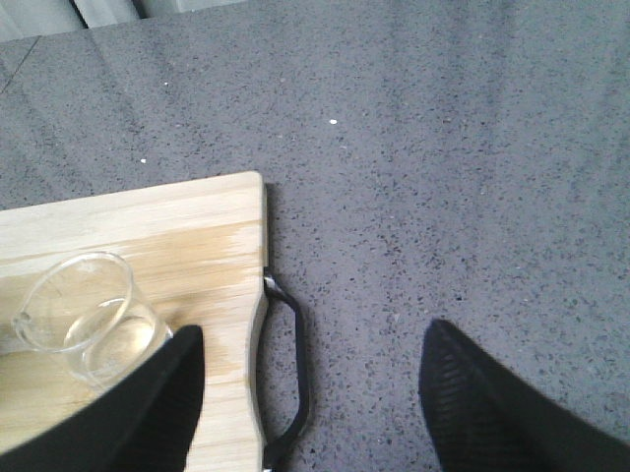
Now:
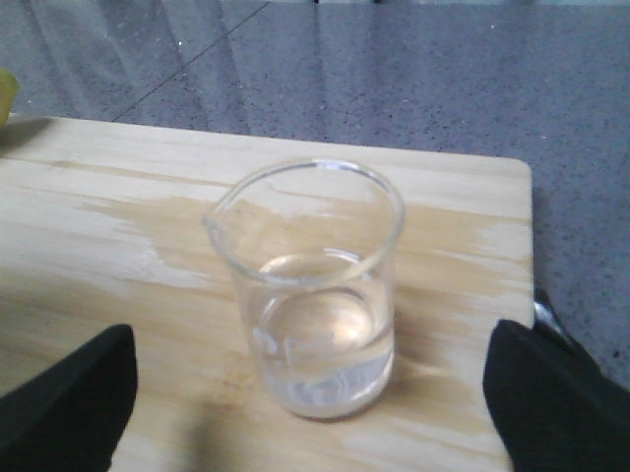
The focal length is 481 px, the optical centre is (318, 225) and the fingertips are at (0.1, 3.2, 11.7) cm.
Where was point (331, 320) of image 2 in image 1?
[131, 339]
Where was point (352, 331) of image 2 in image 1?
[144, 340]
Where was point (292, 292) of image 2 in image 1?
[93, 343]
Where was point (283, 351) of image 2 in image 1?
[107, 371]
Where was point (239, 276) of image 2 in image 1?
[50, 353]
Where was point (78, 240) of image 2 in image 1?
out of view
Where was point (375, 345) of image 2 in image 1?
[151, 346]
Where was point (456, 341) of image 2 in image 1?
[216, 321]
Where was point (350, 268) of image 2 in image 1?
[119, 310]
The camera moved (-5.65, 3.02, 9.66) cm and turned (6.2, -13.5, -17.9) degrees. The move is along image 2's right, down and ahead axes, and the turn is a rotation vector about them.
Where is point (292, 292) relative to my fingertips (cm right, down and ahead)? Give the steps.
Same point in image 1: (93, 343)
Lens distortion: small
Without the rotation = (93, 343) rotated by (-6.2, 13.5, 17.9) degrees = (184, 332)
Parallax in x = 184 - 292 = -108 px
Pixels from centre = 184 - 318 = -134 px
Depth = (focal length * move right - pixels from centre * move ahead) / parallax = (481 * (-5.65) - (-134) * 9.66) / (-108) = (-2717.65 - (-1294.44)) / (-108) = -1423.21 / (-108) = 13.2 cm
Right of the camera = (x - centre x) * depth / focal length = (292 - 318) * 13.2 / 481 = -0.7 cm
Down from the camera = (y - centre y) * depth / focal length = (292 - 225) * 13.2 / 481 = 1.8 cm
From the fingertips = (right, down, depth) - fingertips = (-0.7, 1.8, 13.2) - (0.1, 3.2, 11.7) = (-0.8, -1.4, 1.5) cm
Would the fingertips close on that exact spot? no
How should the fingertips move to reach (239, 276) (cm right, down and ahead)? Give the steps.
Same point in image 1: (50, 353)
Lens distortion: small
Without the rotation = (50, 353) rotated by (-6.2, 13.5, 17.9) degrees = (147, 327)
Parallax in x = 147 - 239 = -92 px
Pixels from centre = 147 - 318 = -171 px
Depth = (focal length * move right - pixels from centre * move ahead) / parallax = (481 * (-5.65) - (-171) * 9.66) / (-92) = (-2717.65 - (-1651.86)) / (-92) = -1065.79 / (-92) = 11.6 cm
Right of the camera = (x - centre x) * depth / focal length = (239 - 318) * 11.6 / 481 = -1.9 cm
Down from the camera = (y - centre y) * depth / focal length = (276 - 225) * 11.6 / 481 = 1.2 cm
From the fingertips = (right, down, depth) - fingertips = (-1.9, 1.2, 11.6) - (0.1, 3.2, 11.7) = (-2.0, -2.0, -0.1) cm
Would the fingertips close on that exact spot? no
